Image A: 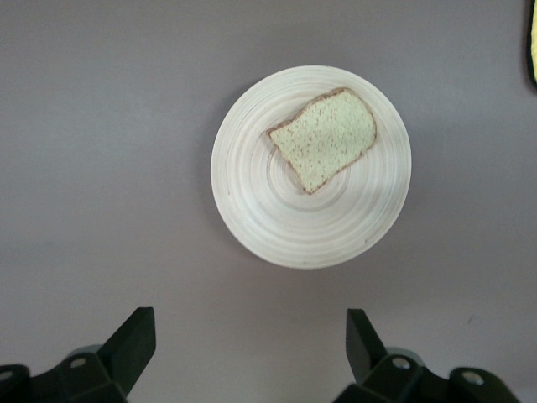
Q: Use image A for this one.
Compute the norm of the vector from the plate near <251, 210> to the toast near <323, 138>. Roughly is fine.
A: about 154 millimeters
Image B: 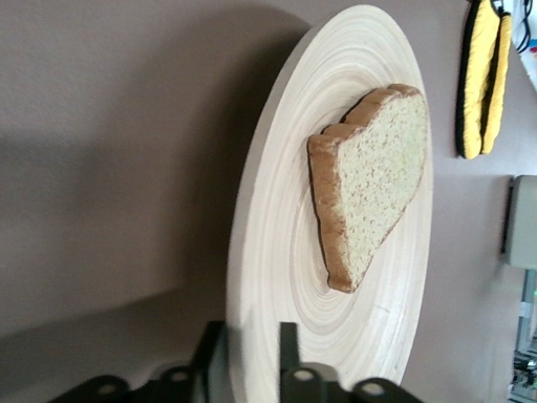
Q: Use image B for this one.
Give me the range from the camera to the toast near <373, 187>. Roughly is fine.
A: about 274 millimeters
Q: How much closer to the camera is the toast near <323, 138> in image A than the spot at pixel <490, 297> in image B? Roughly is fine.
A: 496 millimeters
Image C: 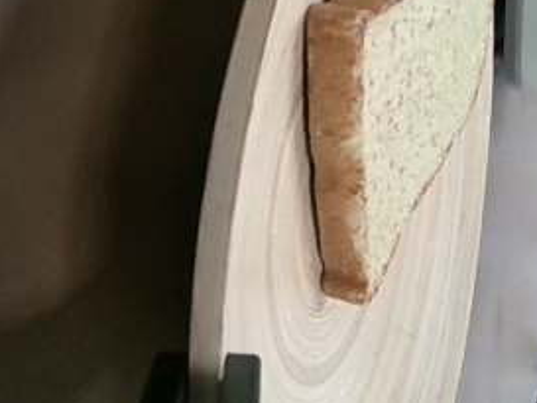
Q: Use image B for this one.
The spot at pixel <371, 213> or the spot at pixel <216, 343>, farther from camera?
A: the spot at pixel <371, 213>
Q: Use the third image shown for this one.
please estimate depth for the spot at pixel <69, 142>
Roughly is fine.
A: about 182 millimeters
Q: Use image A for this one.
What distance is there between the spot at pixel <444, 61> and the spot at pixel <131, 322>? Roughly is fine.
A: about 572 millimeters
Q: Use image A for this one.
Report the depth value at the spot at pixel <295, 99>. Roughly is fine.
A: about 481 millimeters
